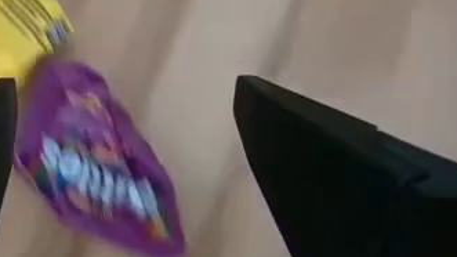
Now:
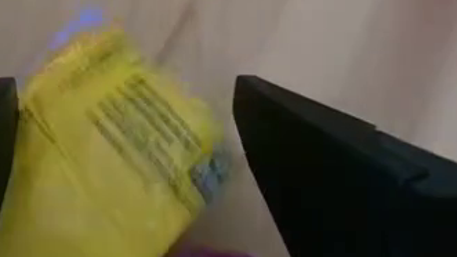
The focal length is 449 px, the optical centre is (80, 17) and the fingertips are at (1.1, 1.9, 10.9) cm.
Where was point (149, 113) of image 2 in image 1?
[25, 1]
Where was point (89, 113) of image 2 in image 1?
out of view
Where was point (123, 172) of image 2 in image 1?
[11, 27]
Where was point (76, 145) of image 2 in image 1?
out of view
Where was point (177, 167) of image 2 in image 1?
[38, 26]
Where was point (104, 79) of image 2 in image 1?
out of view
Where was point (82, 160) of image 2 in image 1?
out of view
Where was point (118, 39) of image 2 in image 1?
out of view
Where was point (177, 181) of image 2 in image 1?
[38, 33]
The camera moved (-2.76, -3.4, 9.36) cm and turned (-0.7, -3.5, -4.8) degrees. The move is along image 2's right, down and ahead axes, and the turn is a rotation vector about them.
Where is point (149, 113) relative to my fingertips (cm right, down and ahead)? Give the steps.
In image 1: (25, 1)
Lens distortion: small
With the camera's turn undone = (25, 1) rotated by (0.7, 3.5, 4.8) degrees = (54, -8)
Parallax in y = -8 - 113 = -121 px
Pixels from centre = -8 - 17 = -25 px
Depth = (focal length * move down - pixels from centre * move ahead) / parallax = (449 * (-3.4) - (-25) * 9.36) / (-121) = (-1526.6 - (-234)) / (-121) = -1292.6 / (-121) = 10.7 cm
Right of the camera = (x - centre x) * depth / focal length = (149 - 80) * 10.7 / 449 = 1.6 cm
Down from the camera = (y - centre y) * depth / focal length = (113 - 17) * 10.7 / 449 = 2.3 cm
From the fingertips = (right, down, depth) - fingertips = (1.6, 2.3, 10.7) - (1.1, 1.9, 10.9) = (0.5, 0.4, -0.2) cm
Between the fingers? yes
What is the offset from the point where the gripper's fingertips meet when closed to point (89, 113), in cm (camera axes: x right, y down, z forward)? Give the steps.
In image 1: out of view, so can't triangulate
Depth: about 10.3 cm
Right of the camera = (x - centre x) * depth / focal length = (89 - 80) * 10.3 / 449 = 0.2 cm
Down from the camera = (y - centre y) * depth / focal length = (113 - 17) * 10.3 / 449 = 2.2 cm
From the fingertips = (right, down, depth) - fingertips = (0.2, 2.2, 10.3) - (1.1, 1.9, 10.9) = (-0.9, 0.3, -0.6) cm
Between the fingers? yes
